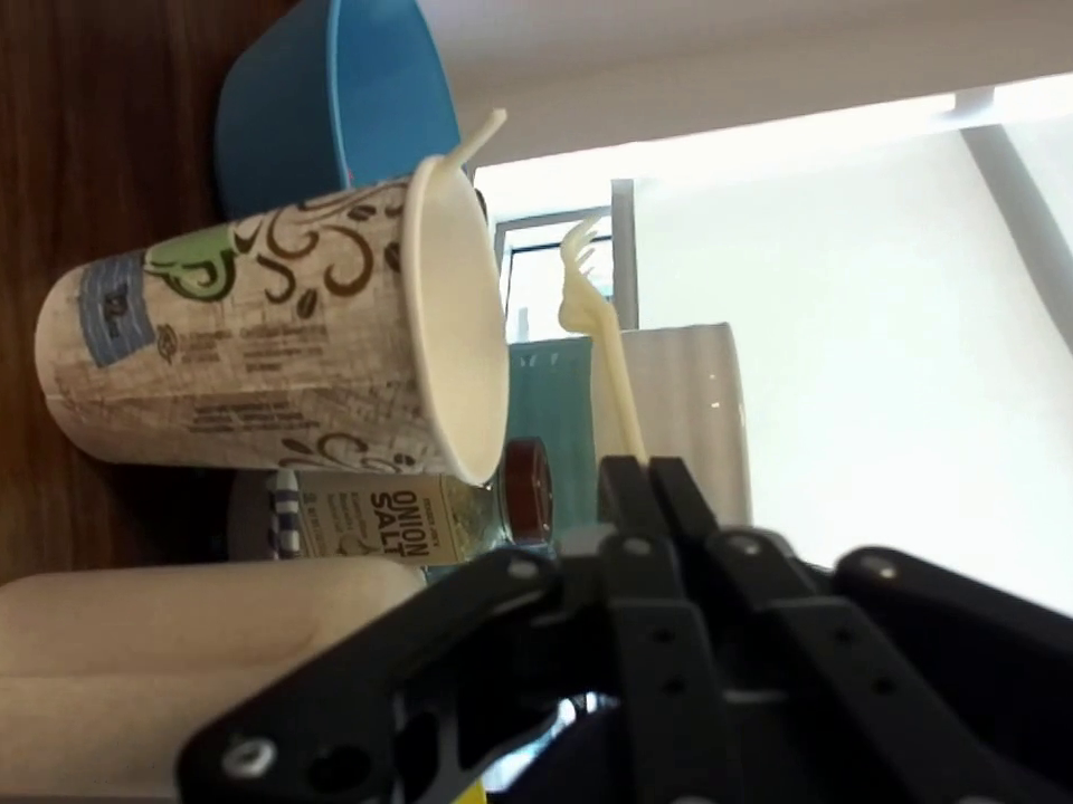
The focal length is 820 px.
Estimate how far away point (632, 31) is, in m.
1.659
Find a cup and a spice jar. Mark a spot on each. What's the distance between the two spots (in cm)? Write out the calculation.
Cup: pixel (277, 342), depth ≈ 19.6 cm
Spice jar: pixel (427, 520), depth ≈ 33.1 cm
Gap across the image ≈ 6.6 cm
Depth gap = 33.1 - 19.6 = 13.5 cm
Total distance = sqrt(gap across the image^2 + depth gap^2) = sqrt(6.6^2 + 13.5^2) = 15.0 cm
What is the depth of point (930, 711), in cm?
8.4
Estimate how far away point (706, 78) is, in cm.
162.2
